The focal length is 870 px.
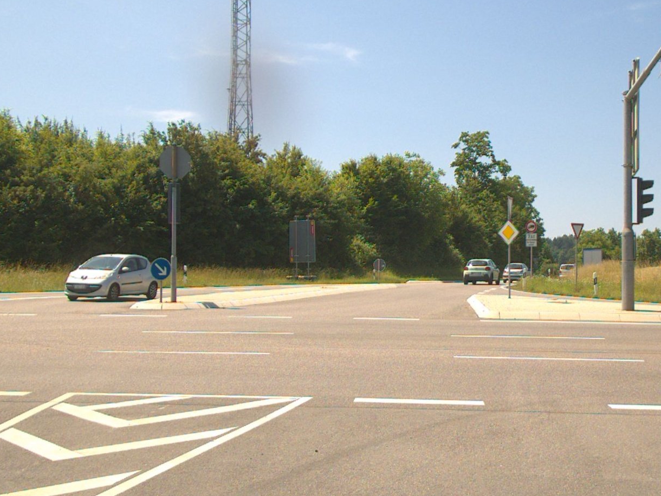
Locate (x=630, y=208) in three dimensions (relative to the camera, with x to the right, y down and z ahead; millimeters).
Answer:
(7925, -1004, 22597)

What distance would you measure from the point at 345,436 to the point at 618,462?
244cm

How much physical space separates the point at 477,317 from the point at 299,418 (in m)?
13.5

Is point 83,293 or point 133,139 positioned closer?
point 83,293

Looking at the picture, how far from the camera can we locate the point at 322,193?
2821 inches

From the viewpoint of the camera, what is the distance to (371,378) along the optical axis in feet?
38.0

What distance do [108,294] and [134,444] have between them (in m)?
21.4

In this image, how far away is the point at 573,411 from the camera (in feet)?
30.2

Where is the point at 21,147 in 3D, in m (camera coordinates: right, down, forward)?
(-19.40, -6.03, 57.37)

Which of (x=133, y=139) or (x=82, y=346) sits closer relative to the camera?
(x=82, y=346)

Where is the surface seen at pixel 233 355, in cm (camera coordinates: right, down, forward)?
(-153, 163, 1402)

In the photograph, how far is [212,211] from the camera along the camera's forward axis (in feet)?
195

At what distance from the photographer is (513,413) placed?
9115mm

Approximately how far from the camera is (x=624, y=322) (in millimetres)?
20652

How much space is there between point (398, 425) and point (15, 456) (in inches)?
135

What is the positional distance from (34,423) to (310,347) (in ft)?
22.9

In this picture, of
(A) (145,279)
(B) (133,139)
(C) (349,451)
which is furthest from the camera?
(B) (133,139)

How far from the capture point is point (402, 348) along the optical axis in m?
15.1

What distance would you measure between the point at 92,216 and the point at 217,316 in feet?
116

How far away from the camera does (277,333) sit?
17669 millimetres

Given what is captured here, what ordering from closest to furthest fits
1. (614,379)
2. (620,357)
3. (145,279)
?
(614,379) < (620,357) < (145,279)

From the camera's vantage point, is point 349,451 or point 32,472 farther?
point 349,451

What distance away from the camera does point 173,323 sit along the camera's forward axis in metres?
19.8
